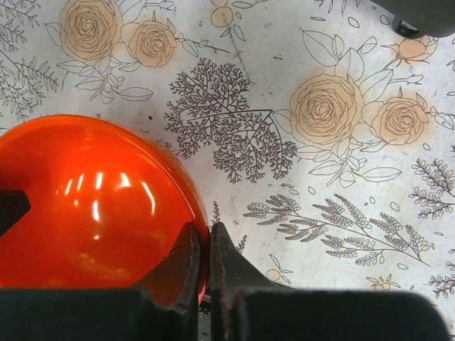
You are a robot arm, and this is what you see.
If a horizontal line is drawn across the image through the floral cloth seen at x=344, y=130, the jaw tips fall below it.
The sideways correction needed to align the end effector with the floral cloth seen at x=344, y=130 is 8 cm to the right.
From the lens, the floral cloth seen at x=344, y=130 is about 19 cm away.
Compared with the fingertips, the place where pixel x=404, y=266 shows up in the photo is lower.
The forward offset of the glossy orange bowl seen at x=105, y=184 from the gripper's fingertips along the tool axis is 3 cm.
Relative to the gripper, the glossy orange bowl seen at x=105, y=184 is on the left.
